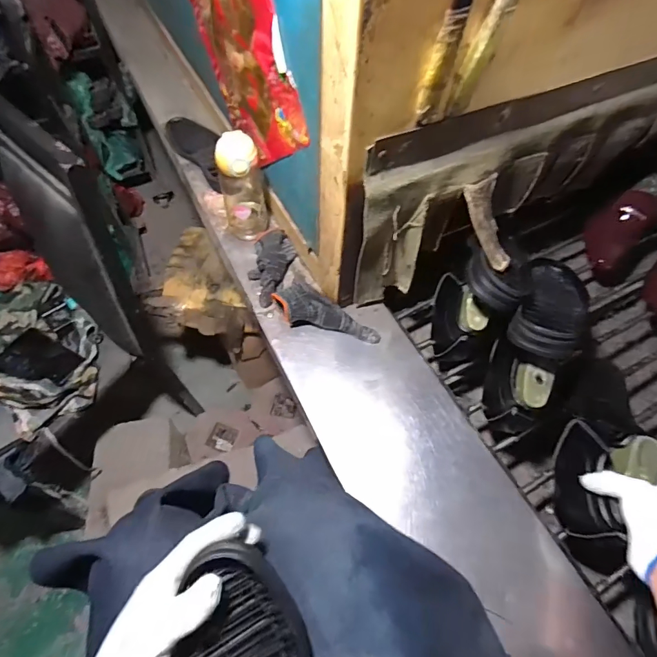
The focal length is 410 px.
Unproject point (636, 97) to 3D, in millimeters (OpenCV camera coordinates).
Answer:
(454, -341, 627)

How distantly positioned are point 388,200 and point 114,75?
4.803ft

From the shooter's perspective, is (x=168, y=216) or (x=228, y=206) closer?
(x=228, y=206)

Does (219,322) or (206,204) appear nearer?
(206,204)

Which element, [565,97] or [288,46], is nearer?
[288,46]

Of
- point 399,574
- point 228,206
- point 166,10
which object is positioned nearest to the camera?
point 399,574

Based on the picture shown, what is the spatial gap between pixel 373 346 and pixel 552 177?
1.314 ft

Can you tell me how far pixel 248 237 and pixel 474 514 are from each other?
1.992 feet

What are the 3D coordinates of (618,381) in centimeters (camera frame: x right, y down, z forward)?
(45.2, 8.3, 66.5)

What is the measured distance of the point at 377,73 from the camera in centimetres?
39.0

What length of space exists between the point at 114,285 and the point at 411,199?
0.580m

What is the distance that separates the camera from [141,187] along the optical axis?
1671 mm

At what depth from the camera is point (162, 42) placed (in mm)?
1133

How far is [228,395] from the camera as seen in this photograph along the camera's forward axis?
1.364 metres

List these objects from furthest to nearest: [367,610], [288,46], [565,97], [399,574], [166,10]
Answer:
[166,10]
[565,97]
[288,46]
[399,574]
[367,610]

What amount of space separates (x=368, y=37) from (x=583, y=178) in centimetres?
55.4

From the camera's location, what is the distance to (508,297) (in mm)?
559

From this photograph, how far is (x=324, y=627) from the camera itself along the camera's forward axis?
377mm

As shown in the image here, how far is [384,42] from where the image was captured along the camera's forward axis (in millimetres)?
371

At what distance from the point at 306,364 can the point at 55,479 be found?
941 millimetres

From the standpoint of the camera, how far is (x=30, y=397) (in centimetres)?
80.5

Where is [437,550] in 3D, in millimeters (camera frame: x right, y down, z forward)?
(138, 284, 533)

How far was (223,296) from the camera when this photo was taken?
1040 mm
